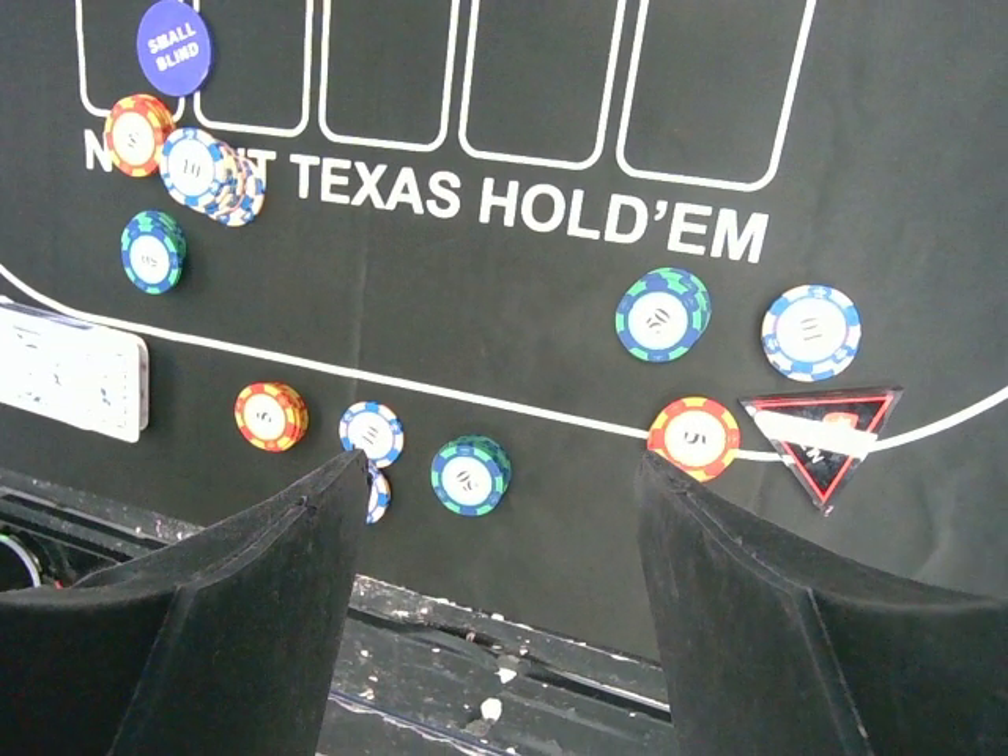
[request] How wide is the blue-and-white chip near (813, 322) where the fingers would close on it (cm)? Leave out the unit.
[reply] 4.1
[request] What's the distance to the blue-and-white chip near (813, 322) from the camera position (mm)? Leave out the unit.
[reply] 273
